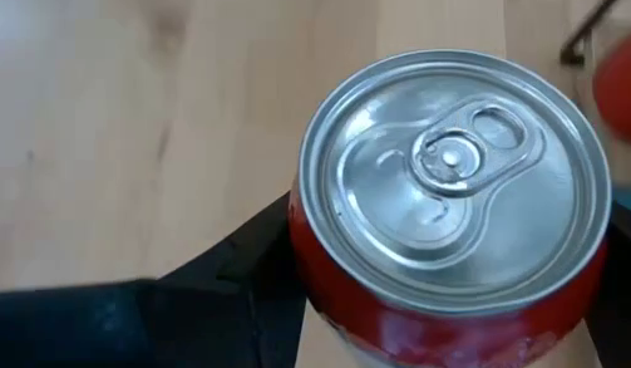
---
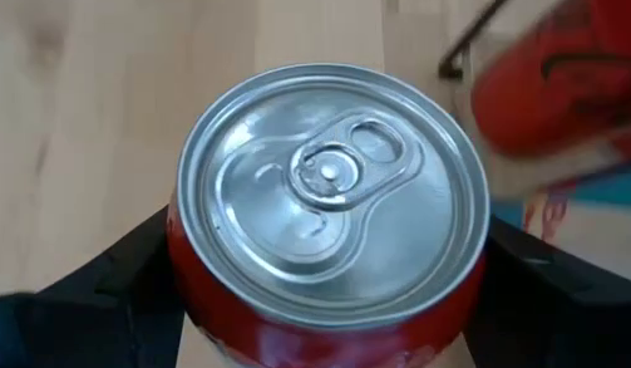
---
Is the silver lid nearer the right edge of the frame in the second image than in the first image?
No

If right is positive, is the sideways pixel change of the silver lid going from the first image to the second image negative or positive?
Negative

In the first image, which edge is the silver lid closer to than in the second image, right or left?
Right

